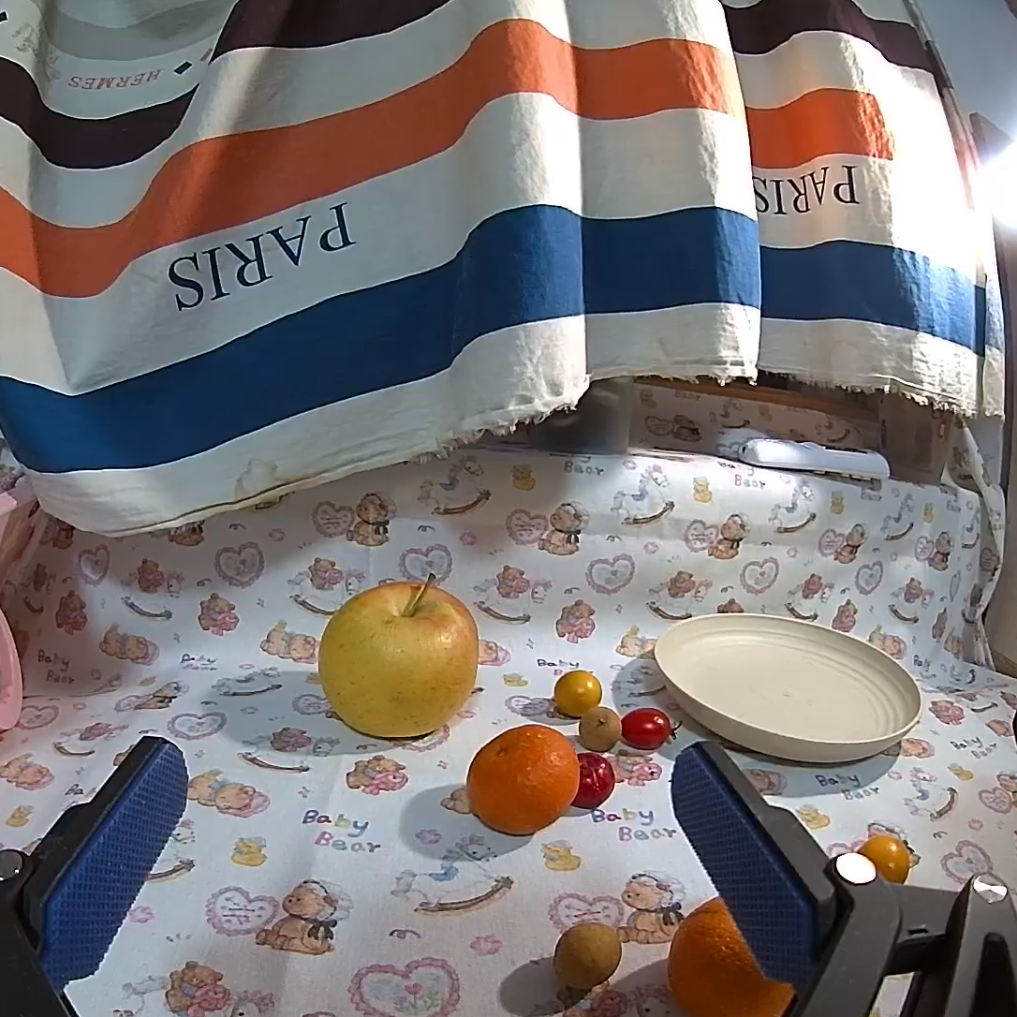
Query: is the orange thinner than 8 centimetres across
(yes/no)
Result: yes
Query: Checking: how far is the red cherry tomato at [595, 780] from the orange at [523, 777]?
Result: approx. 5 centimetres
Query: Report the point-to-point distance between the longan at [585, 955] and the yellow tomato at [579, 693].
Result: approx. 18 centimetres
